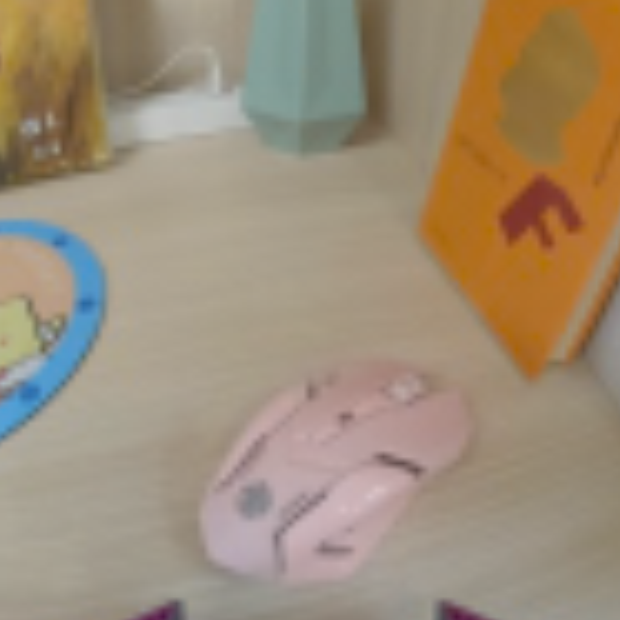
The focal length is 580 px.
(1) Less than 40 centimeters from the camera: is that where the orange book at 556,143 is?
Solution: yes
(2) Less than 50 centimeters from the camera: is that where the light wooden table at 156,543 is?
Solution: yes
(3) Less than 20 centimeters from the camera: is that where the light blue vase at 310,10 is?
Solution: no
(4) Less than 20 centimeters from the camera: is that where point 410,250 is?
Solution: no
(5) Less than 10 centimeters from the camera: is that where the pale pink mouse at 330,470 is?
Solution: no
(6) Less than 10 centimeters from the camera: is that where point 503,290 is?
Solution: no
